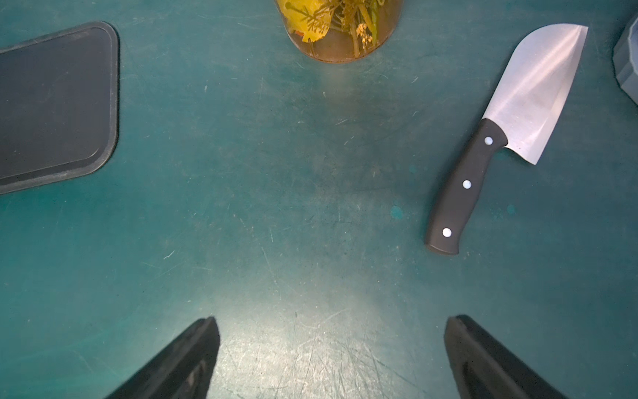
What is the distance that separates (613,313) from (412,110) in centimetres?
25.3

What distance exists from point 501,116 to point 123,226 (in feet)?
1.415

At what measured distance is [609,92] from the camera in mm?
247

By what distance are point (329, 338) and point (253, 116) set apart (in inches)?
9.52

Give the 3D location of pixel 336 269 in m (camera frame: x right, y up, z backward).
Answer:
(0.018, -0.066, -0.252)

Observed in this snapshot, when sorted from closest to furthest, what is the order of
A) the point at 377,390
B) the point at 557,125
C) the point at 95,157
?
the point at 377,390, the point at 557,125, the point at 95,157

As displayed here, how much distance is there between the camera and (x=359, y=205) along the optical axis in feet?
0.856

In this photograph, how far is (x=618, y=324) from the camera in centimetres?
21.2

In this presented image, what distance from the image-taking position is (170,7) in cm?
34.2

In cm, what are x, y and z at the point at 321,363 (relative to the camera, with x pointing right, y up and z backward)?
(0.3, -14.8, -23.9)

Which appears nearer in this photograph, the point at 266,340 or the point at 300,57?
the point at 266,340

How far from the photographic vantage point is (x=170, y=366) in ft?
0.248

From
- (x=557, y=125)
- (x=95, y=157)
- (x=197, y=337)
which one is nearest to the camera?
(x=197, y=337)

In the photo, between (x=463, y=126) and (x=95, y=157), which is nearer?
(x=463, y=126)

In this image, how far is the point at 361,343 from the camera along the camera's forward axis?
23.7 cm

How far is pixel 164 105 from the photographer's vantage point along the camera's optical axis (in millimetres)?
315

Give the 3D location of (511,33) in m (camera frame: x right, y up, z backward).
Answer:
(0.218, 0.174, -0.272)

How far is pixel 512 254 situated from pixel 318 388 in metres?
0.222

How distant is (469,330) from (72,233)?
0.405 meters

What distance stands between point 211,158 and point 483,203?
30.0 cm

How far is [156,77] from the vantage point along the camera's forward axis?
0.324m

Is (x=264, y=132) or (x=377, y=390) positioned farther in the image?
(x=264, y=132)

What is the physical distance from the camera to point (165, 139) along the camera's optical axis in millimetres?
305
